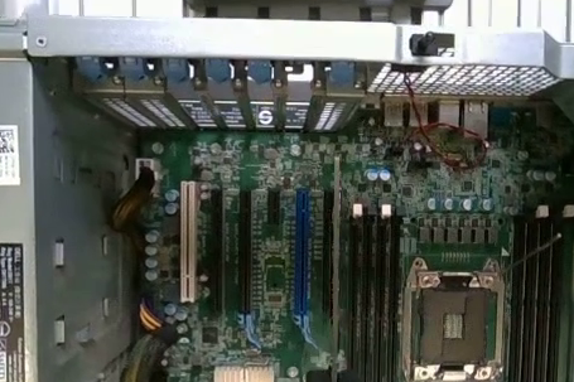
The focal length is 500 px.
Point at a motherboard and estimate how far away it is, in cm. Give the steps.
Position in the image: (370, 277)
Edges: (142, 261), (552, 278)
Span in the image = sqrt((552 - 142)^2 + (278 - 261)^2) = 410 px
Real span: about 30.5 cm
Distance = focal length * real span / span in the image = 500 * 30.5 / 410 = 37.2 cm
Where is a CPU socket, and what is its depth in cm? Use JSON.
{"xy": [451, 328], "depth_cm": 37.4}
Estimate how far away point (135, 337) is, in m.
0.371
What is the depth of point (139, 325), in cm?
35.5
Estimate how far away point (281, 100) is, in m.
0.280
